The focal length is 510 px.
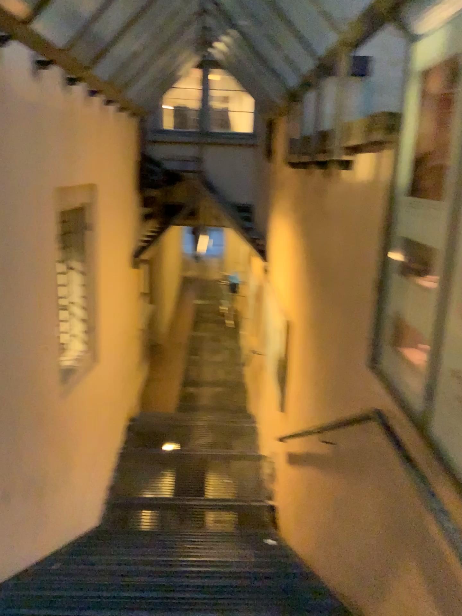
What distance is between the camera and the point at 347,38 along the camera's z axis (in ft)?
7.63

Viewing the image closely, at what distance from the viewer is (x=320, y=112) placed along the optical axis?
4.42m

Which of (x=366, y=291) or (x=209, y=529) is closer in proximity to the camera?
(x=366, y=291)

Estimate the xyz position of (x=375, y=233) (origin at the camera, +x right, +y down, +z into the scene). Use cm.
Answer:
(59, -30, 209)

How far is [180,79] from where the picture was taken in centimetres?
420

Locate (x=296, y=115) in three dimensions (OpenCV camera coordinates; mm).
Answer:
(591, -1740, 4611)

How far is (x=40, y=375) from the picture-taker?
3.58 m

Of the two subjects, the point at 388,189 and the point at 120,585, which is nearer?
the point at 388,189

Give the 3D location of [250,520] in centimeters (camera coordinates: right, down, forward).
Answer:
(18, 195, 474)

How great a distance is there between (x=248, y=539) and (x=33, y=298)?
7.96 feet

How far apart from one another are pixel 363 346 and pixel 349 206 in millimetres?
653

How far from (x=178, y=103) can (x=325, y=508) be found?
3316 mm

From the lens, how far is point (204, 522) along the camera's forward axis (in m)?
4.57

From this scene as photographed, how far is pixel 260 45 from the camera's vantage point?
11.7 feet

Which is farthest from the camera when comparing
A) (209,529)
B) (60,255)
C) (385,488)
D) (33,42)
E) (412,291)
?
(60,255)

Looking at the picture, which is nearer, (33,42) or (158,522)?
(33,42)

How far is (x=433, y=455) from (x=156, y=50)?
3.70 meters

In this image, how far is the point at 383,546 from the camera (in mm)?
1914

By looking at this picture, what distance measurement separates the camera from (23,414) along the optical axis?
327 cm

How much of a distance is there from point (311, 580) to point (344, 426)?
0.91 meters

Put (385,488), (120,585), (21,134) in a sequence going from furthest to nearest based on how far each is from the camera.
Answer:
(21,134)
(120,585)
(385,488)

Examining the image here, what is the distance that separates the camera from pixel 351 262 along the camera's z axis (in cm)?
236

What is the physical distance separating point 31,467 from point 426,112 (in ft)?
10.3
